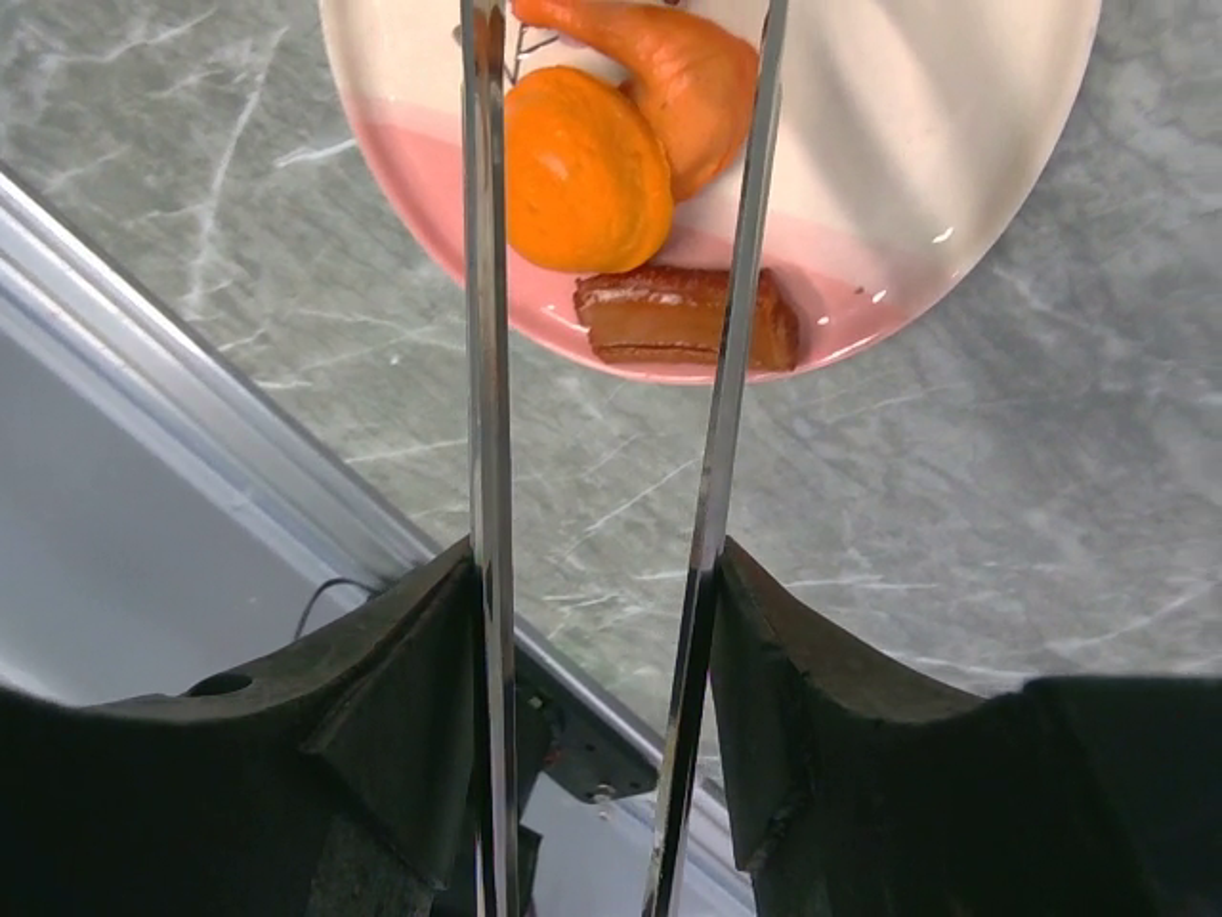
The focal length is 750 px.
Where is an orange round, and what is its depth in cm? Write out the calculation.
Pixel: (587, 172)
Edges: (586, 72), (591, 271)
Size in pixels = sqrt((591 - 586)^2 + (271 - 72)^2) = 199 px
Physical size: about 5.3 cm
Depth = focal length * physical size / size in pixels = 750 * 5.3 / 199 = 20.0 cm
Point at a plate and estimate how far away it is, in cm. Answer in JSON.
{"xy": [927, 106], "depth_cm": 19.9}
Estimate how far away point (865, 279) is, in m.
0.23
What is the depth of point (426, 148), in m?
0.24
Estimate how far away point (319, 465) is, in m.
0.37
